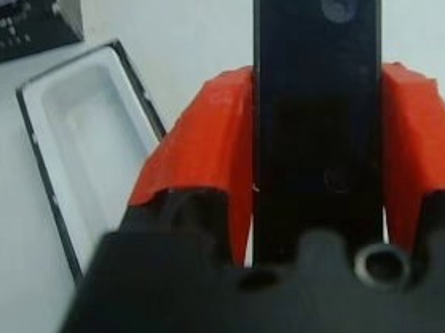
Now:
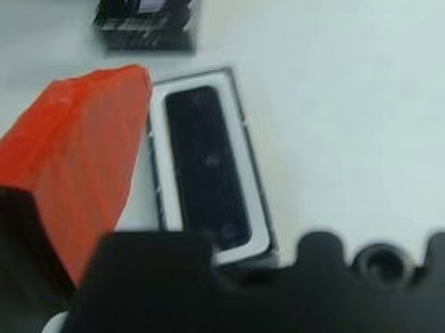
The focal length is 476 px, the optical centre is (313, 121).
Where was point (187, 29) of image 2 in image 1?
[58, 9]
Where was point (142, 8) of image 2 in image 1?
[0, 2]
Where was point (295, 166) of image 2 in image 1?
hidden
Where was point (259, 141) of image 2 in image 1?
[172, 113]
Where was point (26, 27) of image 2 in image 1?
out of view
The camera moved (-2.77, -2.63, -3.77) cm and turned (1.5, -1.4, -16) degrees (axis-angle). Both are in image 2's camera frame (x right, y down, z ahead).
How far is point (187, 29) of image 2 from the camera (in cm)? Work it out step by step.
Match in image 1: (58, 9)
Lens distortion: small
With the camera's turn undone = (58, 9) rotated by (-1.5, 1.4, 16) degrees = (113, -40)
Disparity in x = 113 − 187 = -74 px
Pixels from centre = 113 − 313 = -200 px
Depth = (focal length × move right − pixels from centre × move ahead) ÷ disparity = (476 × (-2.77) − (-200) × (-3.77)) ÷ (-74) = (-1318.52 − 754) ÷ (-74) = -2072.52 ÷ (-74) = 28.0 cm
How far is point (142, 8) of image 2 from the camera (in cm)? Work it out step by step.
Match in image 1: (0, 2)
Lens distortion: small
With the camera's turn undone = (0, 2) rotated by (-1.5, 1.4, 16) degrees = (61, -61)
Disparity in x = 61 − 142 = -81 px
Pixels from centre = 61 − 313 = -252 px
Depth = (focal length × move right − pixels from centre × move ahead) ÷ disparity = (476 × (-2.77) − (-252) × (-3.77)) ÷ (-81) = (-1318.52 − 950.04) ÷ (-81) = -2268.56 ÷ (-81) = 28.0 cm
